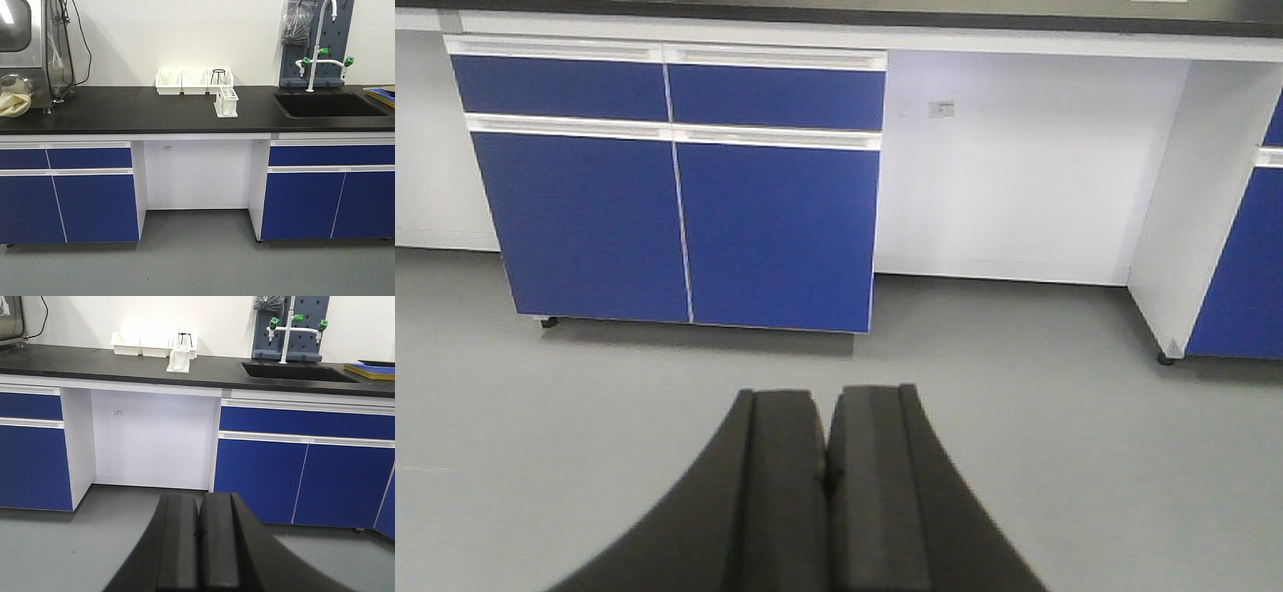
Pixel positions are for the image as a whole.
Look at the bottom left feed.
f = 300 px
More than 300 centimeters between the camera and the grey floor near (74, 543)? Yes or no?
no
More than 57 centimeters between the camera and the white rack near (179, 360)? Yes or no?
yes
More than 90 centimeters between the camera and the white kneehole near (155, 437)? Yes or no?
yes
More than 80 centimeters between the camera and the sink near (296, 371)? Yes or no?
yes
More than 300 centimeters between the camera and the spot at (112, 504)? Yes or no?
no
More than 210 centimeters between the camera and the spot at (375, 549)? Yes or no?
no
